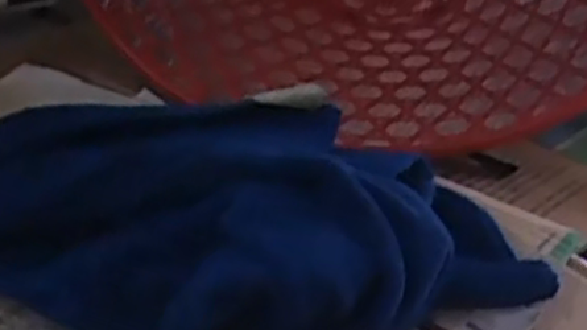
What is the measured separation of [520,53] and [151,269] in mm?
313

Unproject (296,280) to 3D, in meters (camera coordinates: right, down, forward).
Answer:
(0.001, 0.041, 0.337)

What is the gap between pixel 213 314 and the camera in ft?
1.128

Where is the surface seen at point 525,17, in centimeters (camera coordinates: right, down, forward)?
(15.4, -9.8, 61.7)

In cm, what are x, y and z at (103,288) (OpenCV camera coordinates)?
(-7.5, 4.9, 37.6)

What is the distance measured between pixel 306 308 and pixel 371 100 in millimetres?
258

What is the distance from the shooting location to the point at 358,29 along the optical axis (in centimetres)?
67.7

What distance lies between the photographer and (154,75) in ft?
1.826

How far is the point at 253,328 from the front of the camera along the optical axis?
1.144 feet

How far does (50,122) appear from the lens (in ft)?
1.414

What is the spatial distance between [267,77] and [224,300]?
0.280 m

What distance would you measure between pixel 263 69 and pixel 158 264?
0.834ft

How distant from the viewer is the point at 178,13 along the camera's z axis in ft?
2.009

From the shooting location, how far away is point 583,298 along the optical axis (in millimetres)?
437

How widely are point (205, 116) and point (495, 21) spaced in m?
0.276

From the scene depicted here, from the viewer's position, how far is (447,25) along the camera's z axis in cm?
66.0

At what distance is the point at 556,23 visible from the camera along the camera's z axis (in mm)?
592

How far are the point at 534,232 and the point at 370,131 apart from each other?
0.116 meters
